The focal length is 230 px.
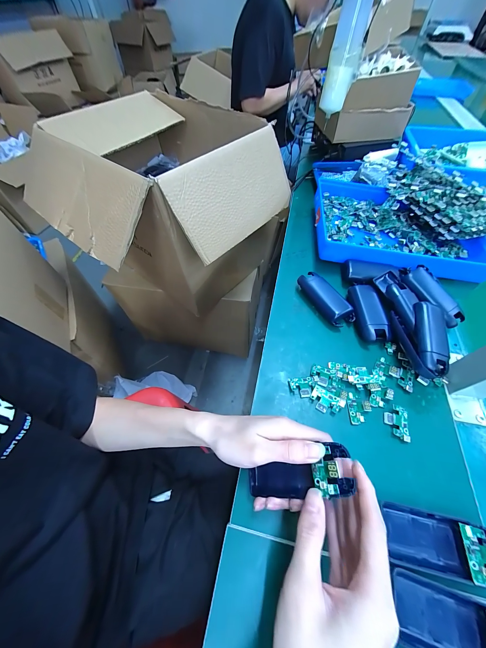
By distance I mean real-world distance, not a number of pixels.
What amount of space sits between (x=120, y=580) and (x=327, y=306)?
464 mm

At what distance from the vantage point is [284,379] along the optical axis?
322 millimetres

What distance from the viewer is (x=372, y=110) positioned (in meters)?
0.61

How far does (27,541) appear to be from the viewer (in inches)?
9.31

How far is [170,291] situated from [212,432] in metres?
0.63

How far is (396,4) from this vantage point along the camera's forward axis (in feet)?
1.70

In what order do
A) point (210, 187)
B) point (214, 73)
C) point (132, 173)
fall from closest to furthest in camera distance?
point (132, 173) < point (210, 187) < point (214, 73)

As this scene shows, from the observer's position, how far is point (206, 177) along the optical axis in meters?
0.46

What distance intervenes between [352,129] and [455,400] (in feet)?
2.35

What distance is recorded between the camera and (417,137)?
709mm

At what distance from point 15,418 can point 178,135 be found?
2.936 ft

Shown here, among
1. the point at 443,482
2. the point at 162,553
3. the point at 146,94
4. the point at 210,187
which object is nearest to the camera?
the point at 443,482

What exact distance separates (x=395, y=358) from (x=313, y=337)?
0.12m

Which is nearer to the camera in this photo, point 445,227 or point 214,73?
point 445,227

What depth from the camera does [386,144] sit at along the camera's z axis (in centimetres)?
64.3

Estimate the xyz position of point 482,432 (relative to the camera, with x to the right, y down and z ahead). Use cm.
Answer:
(29.2, 13.2, 27.9)

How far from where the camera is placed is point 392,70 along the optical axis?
58.0 centimetres

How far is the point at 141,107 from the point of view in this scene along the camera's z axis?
0.70 metres

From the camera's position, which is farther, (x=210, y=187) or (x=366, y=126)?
(x=366, y=126)

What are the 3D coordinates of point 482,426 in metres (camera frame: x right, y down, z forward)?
(0.296, 0.127, 0.283)

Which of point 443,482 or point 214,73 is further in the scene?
point 214,73

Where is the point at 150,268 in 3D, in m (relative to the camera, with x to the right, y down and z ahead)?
(-0.306, -0.183, 0.762)

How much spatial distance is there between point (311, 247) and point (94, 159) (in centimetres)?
47.9
